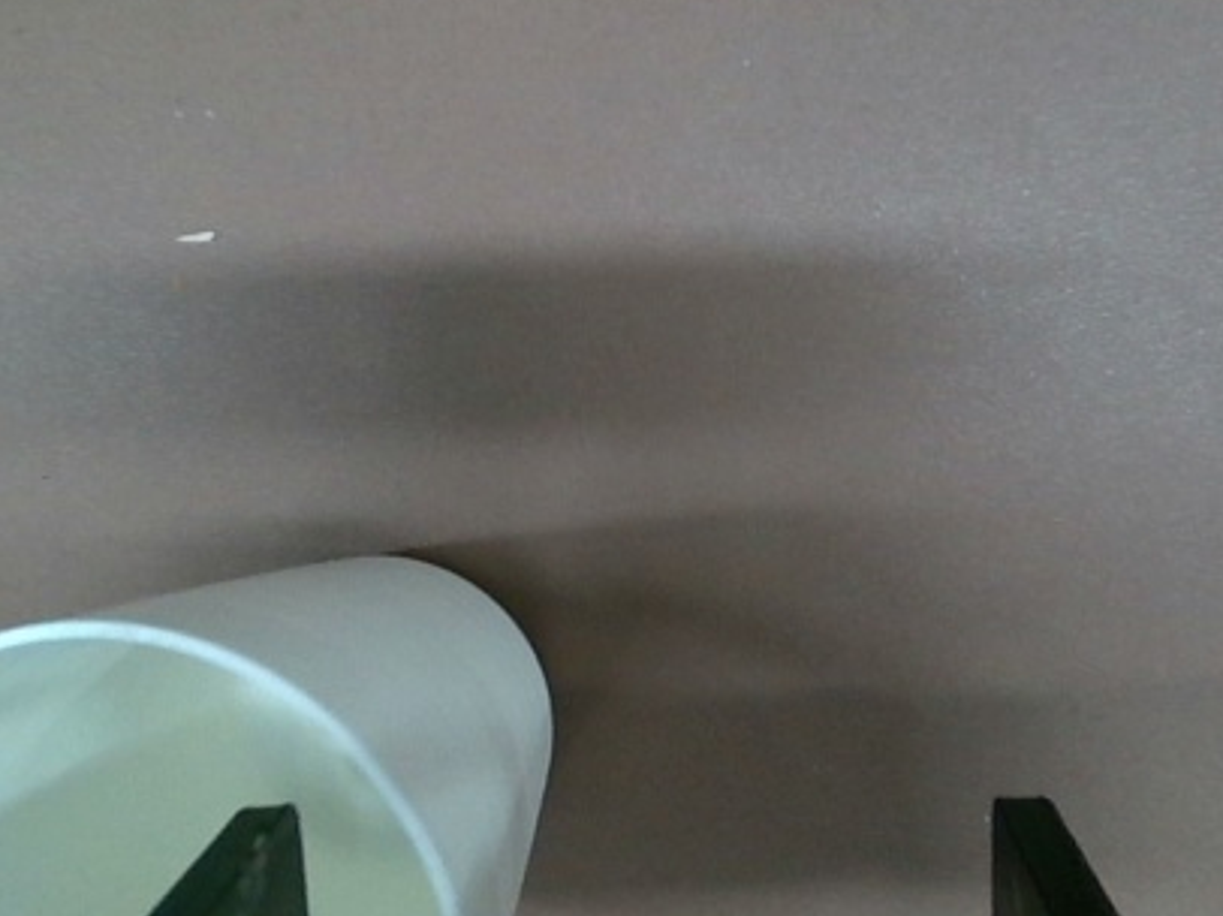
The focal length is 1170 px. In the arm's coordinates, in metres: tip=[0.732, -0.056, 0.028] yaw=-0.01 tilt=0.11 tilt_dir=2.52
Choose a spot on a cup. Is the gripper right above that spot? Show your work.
Cup: at (16, 796)
Where the gripper would land: (673, 743)
Offset right in the image ≈ -0.078 m
Offset up in the image ≈ 0.010 m, after correcting for the viewing angle (in raw pixels, the point is below the landing spot)
Image right, in the arm's axes = (cos(yaw), sin(yaw)) = (cos(-0.01), sin(-0.01)) = (1.000, -0.010)
Image up, in the arm's axes = (-sin(yaw), cos(yaw)) = (0.010, 1.000)
Move = offset right × image right + offset up × image up = -0.078 × (1.000, -0.010) + 0.010 × (0.010, 1.000) = (-0.078, 0.011) m
Target = tip + move = (0.732, -0.056) + (-0.078, 0.011) = (0.654, -0.045) m
Length of the move = √((-0.078)² + 0.011²) = 0.079 m
Lined up (within 0.02 m)? 0.079 ≥ 0.02, so no
